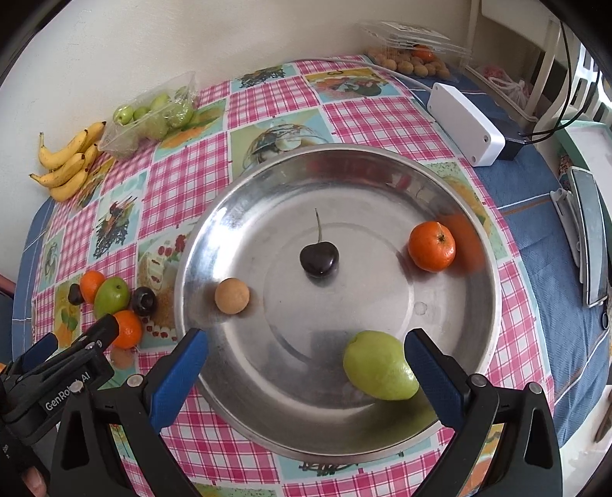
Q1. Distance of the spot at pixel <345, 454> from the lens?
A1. ~0.099 m

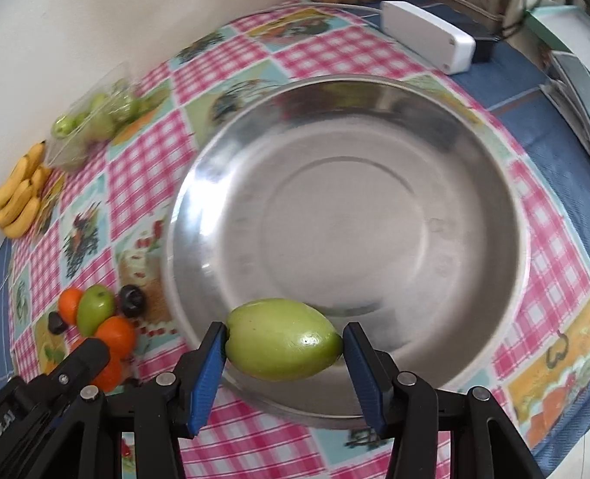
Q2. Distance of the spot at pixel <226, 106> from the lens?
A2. ~0.249 m

